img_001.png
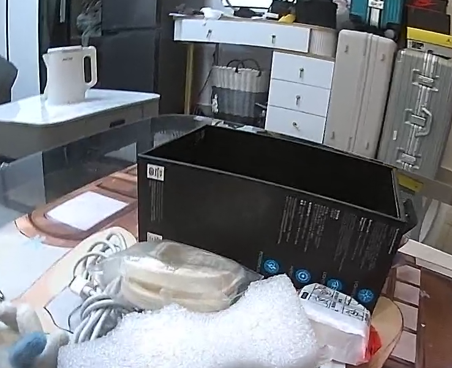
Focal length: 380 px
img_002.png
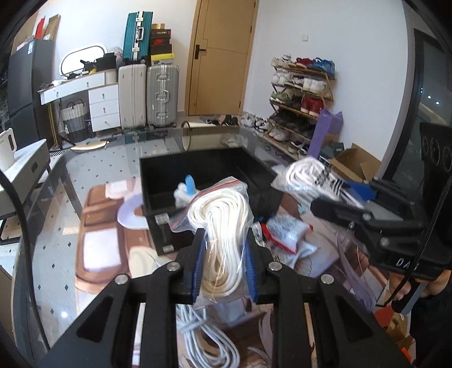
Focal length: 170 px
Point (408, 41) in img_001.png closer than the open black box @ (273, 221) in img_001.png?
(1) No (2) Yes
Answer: (1) No
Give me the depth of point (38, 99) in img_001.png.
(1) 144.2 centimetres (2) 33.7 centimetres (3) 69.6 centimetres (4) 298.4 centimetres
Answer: (1) 144.2 centimetres
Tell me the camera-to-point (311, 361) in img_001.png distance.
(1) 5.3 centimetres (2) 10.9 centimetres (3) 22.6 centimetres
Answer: (2) 10.9 centimetres
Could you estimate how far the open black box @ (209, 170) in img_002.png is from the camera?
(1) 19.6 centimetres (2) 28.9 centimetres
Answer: (2) 28.9 centimetres
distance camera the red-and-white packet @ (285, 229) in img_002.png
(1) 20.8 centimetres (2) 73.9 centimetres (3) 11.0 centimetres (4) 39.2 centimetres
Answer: (1) 20.8 centimetres
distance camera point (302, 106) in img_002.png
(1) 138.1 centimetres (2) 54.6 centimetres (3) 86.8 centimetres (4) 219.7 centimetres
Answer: (1) 138.1 centimetres
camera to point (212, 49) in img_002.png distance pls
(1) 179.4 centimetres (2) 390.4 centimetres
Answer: (1) 179.4 centimetres
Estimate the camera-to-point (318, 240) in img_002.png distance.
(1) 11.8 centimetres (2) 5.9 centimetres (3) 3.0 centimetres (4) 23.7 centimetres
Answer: (4) 23.7 centimetres
